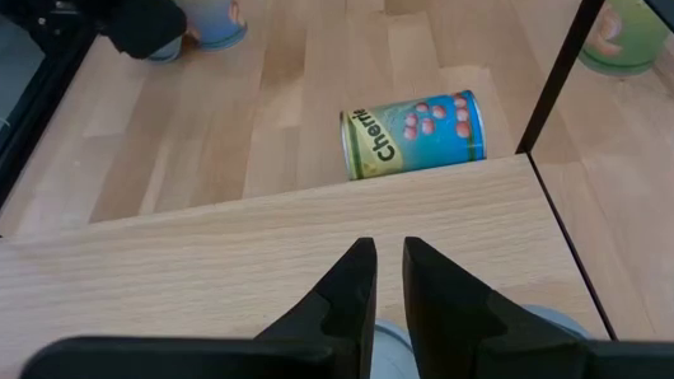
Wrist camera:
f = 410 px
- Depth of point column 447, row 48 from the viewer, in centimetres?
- 42.4 cm.
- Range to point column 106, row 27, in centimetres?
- 35.2 cm.
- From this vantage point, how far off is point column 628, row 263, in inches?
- 10.7 in.
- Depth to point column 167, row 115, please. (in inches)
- 17.1 in.
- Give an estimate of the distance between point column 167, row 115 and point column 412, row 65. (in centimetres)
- 26.1 cm.
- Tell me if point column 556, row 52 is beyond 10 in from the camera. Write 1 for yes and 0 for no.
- 1
